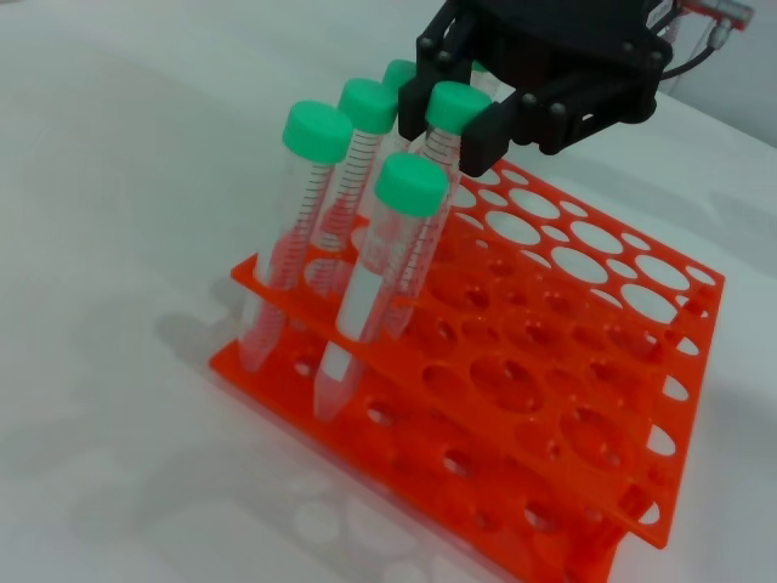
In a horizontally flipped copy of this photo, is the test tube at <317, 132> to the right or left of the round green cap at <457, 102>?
right
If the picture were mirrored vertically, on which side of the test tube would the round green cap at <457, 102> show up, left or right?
right
